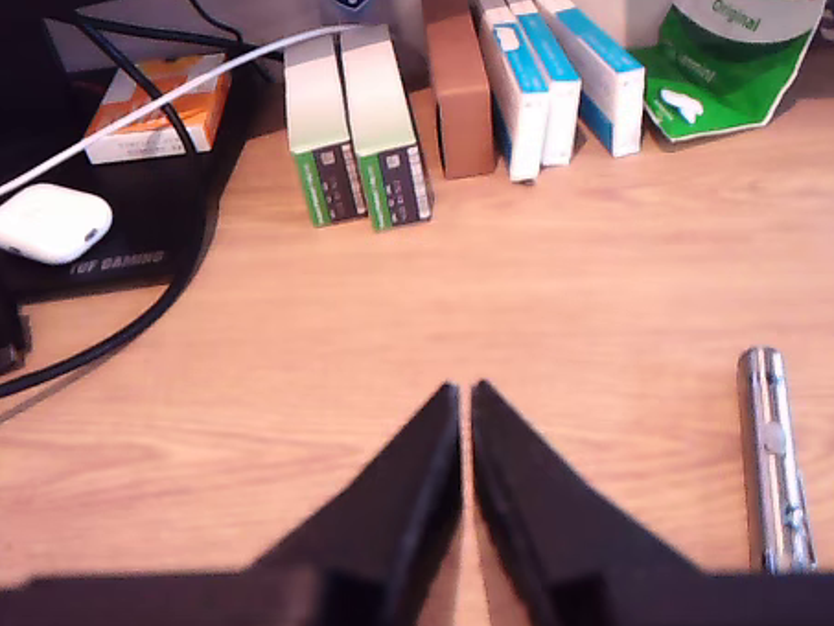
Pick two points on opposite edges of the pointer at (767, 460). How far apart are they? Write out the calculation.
Real size ≈ 1.7 cm
Edge pixels: (744, 464), (795, 456)
Size in pixels = √((795 − 744)² + (464 − 456)²) = 52 px
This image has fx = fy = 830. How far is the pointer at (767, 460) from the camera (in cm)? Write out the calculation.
Depth = focal length × real size ÷ size in pixels = 830 × 1.7 ÷ 52 = 27.1 cm
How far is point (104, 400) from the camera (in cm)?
36.7
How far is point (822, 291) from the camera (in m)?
0.361
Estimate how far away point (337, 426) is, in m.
0.337
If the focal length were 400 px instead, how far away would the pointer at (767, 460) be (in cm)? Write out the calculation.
Depth = focal length × real size ÷ size in pixels = 400 × 1.7 ÷ 52 = 13.1 cm
